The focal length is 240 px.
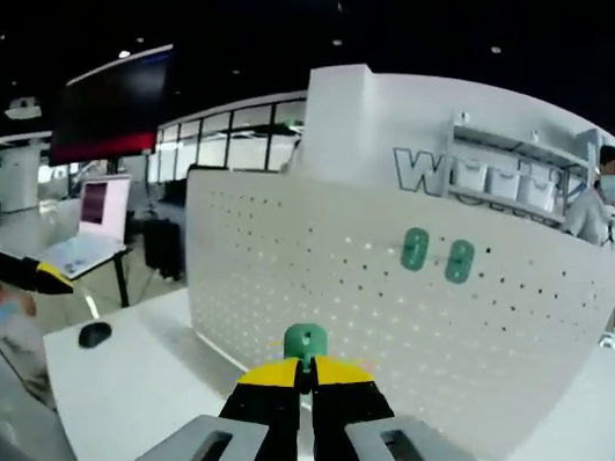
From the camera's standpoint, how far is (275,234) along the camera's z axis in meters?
0.333

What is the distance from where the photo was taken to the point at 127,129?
0.527 metres

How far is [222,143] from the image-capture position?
450.2cm

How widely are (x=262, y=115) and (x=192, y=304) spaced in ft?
13.561

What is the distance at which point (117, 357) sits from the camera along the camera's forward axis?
350 mm

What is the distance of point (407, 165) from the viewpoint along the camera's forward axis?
8.100 ft

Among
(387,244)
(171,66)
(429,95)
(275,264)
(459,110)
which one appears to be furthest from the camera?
(429,95)

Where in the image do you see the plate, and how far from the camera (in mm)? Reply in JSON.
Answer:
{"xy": [394, 304], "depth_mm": 255}

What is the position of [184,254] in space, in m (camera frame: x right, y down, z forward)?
(-1.366, 0.252, 2.485)

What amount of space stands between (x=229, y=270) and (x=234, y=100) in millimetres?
4579

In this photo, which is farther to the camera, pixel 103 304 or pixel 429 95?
pixel 429 95

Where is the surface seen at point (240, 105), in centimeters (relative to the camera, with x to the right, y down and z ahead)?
(-126.7, -238.8, 413.3)

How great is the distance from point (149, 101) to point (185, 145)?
533.6cm

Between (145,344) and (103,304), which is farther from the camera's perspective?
(103,304)

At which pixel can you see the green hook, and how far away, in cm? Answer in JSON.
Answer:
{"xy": [304, 343], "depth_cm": 12.3}

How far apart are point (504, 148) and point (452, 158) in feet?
2.507

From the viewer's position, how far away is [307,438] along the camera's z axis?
0.280 m

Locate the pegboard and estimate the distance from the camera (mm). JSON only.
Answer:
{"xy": [323, 292], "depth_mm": 302}

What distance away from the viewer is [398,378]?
257 millimetres

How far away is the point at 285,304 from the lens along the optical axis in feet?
1.108
